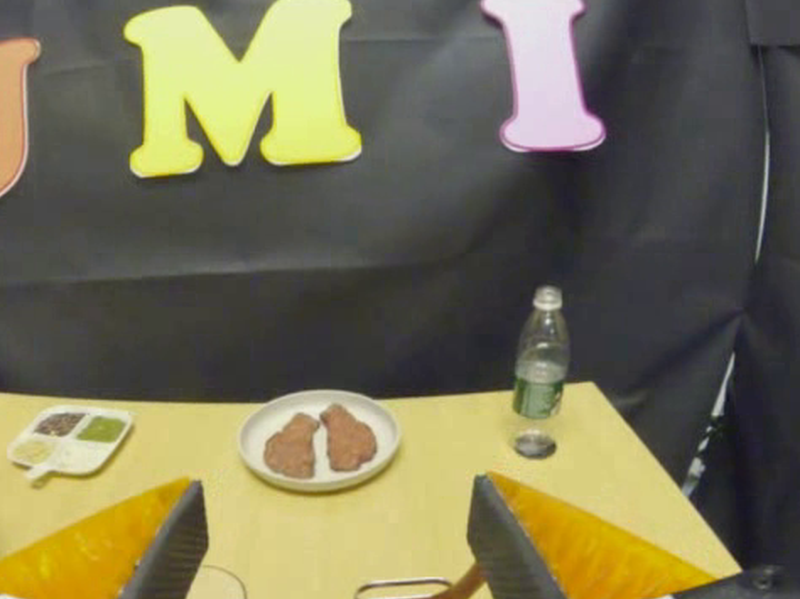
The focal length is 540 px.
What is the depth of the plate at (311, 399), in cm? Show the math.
True span ≈ 20.4 cm
Edge pixels: (238, 441), (399, 441)
Apparent span = 399 - 238 = 161 px
Depth = focal length * true span / apparent span = 540 * 20.4 / 161 = 68.4 cm
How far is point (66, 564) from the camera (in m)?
0.09
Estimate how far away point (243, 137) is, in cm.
80.7
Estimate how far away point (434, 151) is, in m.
0.81
